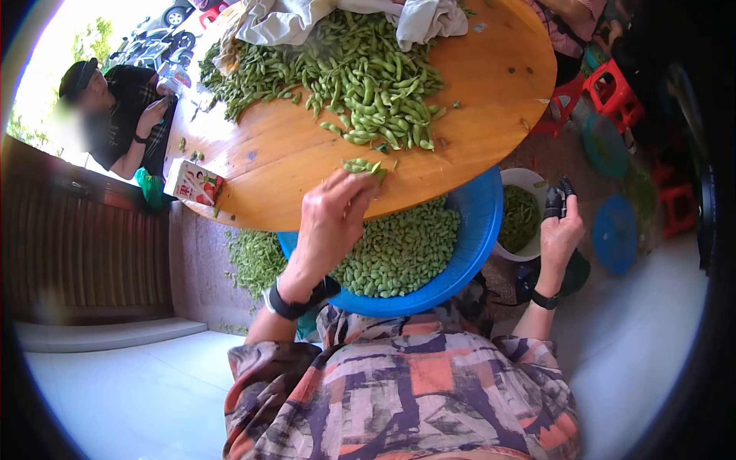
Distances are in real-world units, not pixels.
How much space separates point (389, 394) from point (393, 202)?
25.5cm

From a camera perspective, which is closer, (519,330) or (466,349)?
(466,349)

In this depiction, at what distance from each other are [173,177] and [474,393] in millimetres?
536

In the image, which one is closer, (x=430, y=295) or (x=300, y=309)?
(x=300, y=309)

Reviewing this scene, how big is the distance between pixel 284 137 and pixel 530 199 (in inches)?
35.39

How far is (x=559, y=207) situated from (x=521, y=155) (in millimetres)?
964

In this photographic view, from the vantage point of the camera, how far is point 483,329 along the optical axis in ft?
1.200

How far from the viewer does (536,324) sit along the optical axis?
266 millimetres

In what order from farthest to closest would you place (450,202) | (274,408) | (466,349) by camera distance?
(450,202) → (466,349) → (274,408)

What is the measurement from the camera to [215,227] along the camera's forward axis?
51.12 inches

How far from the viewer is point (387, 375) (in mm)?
240

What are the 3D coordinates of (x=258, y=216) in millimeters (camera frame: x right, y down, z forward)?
(-164, -1, 377)

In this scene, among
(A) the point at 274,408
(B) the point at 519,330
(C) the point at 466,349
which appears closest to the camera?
(A) the point at 274,408

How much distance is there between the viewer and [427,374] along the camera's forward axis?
23.3cm

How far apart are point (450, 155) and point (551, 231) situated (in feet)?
0.631

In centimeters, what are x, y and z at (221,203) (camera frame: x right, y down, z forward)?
(-25.8, -2.5, 39.9)

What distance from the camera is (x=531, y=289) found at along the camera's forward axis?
0.290 metres

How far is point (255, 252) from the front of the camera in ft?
3.731

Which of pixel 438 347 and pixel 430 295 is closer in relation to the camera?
pixel 438 347

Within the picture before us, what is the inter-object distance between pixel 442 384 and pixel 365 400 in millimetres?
92

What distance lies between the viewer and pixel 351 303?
0.386 metres

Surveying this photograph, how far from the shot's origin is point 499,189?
1.089 feet

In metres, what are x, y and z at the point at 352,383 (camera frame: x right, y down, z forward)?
(-0.004, 0.200, 0.231)
